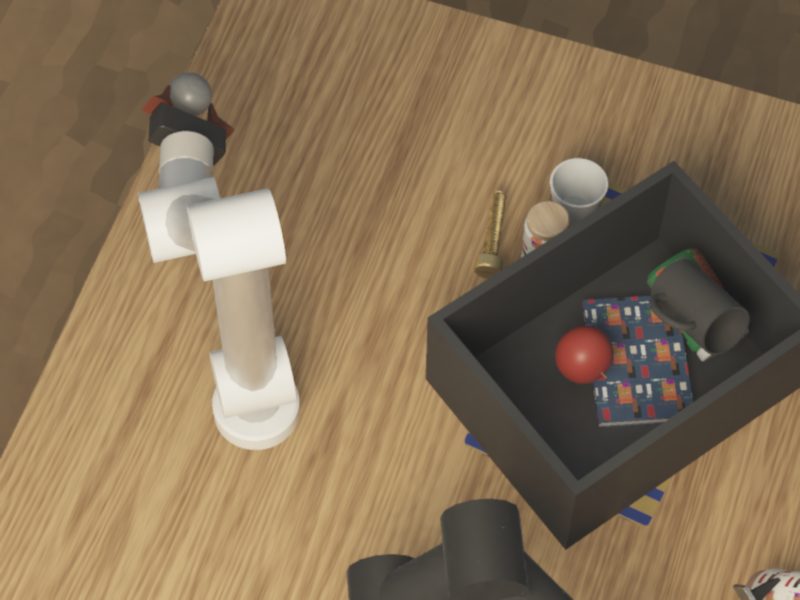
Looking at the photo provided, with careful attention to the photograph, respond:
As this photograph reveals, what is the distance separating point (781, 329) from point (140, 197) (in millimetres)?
843

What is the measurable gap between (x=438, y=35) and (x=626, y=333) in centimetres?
55.9

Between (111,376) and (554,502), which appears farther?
(111,376)

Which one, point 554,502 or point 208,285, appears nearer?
point 554,502

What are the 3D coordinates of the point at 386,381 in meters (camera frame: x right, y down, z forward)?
(-0.018, 0.108, 2.792)

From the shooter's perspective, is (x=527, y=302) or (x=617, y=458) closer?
(x=617, y=458)

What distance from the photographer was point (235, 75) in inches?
119.36

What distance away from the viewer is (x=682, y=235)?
282.6 centimetres

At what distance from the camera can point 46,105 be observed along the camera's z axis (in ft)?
13.242

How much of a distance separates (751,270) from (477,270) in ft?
1.233

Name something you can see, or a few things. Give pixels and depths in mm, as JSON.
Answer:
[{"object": "mug", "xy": [698, 307], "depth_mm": 2641}, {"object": "ball", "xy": [190, 93], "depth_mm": 2645}]

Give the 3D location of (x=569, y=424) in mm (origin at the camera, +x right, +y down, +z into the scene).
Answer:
(221, 163, 2757)

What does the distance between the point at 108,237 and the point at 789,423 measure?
95.3 cm

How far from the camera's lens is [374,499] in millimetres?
2709

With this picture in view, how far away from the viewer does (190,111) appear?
265.7 cm

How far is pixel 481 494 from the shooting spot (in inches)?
106.82

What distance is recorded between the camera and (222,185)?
9.647 ft

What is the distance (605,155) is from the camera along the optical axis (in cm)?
296.8
